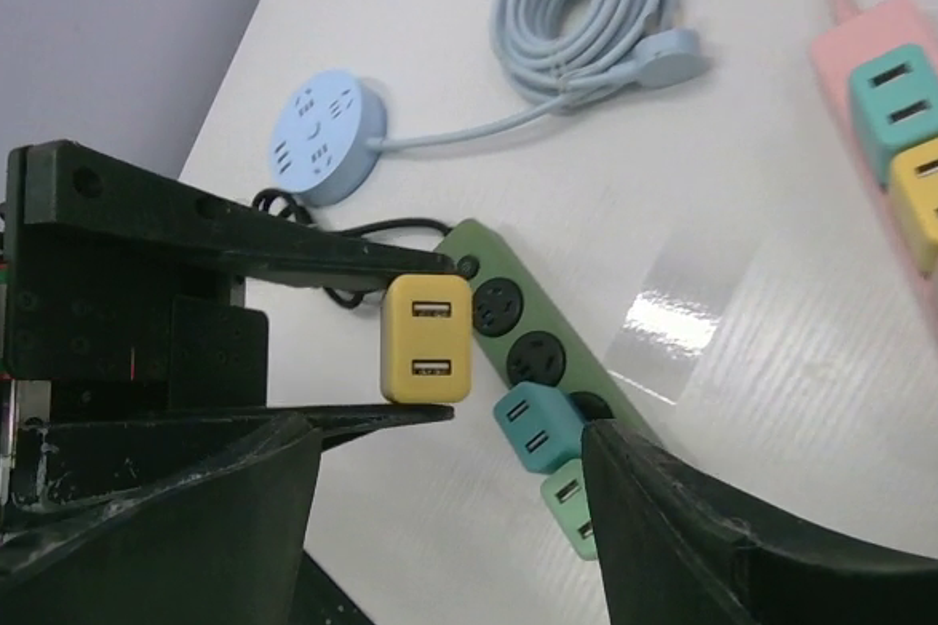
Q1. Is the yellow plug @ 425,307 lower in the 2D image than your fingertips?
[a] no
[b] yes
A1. a

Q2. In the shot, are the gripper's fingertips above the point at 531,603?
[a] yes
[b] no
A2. a

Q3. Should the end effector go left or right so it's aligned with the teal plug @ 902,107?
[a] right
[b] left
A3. a

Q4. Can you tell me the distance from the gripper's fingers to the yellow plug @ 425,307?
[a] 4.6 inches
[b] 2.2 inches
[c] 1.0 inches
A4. b

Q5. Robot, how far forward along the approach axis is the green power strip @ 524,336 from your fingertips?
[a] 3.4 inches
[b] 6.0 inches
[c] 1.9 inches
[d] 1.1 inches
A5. b

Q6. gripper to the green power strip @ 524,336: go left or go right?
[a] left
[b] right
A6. b

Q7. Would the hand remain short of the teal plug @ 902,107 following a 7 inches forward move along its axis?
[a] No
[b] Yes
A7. a

